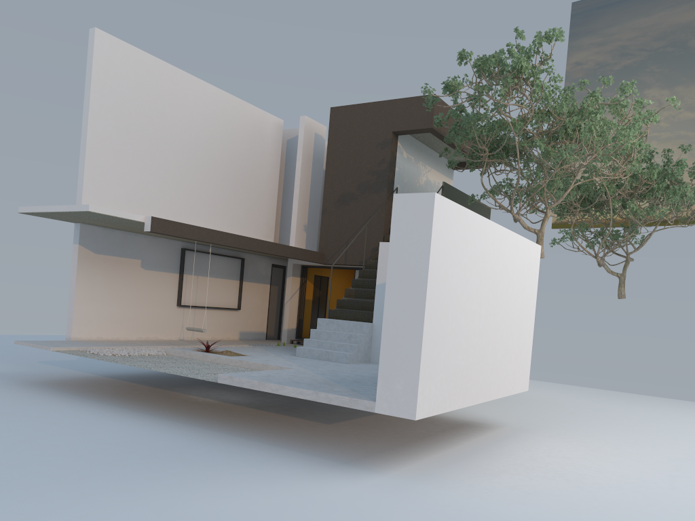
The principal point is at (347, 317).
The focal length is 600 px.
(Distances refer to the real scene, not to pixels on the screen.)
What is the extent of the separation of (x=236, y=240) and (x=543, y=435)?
6.71 metres

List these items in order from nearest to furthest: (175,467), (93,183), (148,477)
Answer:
1. (148,477)
2. (175,467)
3. (93,183)

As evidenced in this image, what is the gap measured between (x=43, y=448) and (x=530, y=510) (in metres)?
4.96

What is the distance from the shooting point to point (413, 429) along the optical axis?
29.6ft

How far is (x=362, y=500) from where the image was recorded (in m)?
5.46

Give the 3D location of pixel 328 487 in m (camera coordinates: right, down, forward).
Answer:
(-0.19, 1.64, 5.78)

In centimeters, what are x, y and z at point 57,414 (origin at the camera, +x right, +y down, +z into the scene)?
(-385, 130, 794)

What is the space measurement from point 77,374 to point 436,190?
9.65m

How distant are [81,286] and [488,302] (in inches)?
301

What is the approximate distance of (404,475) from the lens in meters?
6.41

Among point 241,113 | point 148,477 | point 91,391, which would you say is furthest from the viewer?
point 241,113

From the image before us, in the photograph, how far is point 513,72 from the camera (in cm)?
917

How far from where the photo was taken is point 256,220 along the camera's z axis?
597 inches

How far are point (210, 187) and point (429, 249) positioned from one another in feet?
29.1

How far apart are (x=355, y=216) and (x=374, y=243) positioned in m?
0.85

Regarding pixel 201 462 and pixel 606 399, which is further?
pixel 606 399

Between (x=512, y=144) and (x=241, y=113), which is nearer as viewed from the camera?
(x=512, y=144)

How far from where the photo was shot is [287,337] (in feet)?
50.2

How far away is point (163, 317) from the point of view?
1291 centimetres

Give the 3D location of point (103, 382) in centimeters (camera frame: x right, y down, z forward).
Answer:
(-443, 120, 1088)

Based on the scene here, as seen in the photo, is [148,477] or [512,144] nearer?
[148,477]

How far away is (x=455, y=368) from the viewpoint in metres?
7.00

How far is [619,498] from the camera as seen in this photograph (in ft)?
20.5
